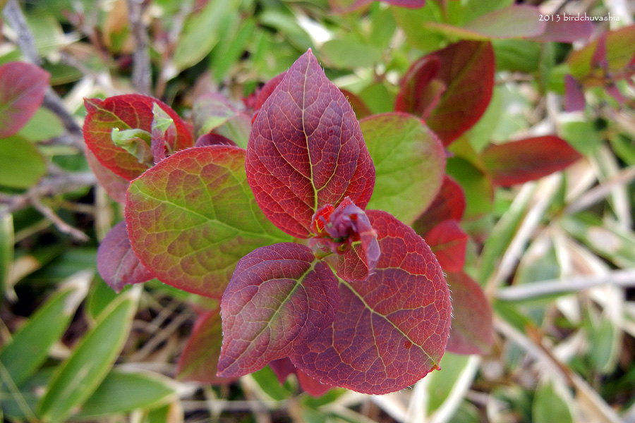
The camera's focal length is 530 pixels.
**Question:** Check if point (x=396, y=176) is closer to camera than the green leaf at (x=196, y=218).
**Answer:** Nope

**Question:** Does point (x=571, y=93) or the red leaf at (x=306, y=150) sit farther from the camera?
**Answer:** It's point (x=571, y=93).

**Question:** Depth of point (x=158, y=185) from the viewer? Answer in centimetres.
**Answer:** The camera is 12.2 centimetres from point (x=158, y=185).

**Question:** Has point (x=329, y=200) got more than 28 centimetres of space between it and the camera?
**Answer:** Nope

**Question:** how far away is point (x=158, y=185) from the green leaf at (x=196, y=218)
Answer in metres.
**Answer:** They're about 0.015 metres apart.

